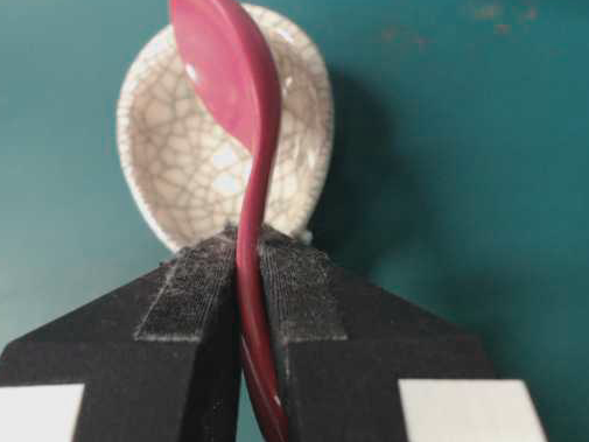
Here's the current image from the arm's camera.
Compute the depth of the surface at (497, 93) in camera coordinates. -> 22.7 centimeters
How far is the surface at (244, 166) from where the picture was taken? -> 21.7 centimeters
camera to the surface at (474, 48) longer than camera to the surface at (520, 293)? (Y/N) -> Y
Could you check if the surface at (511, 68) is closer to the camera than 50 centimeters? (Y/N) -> Y
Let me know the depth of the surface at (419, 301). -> 20.6 centimeters
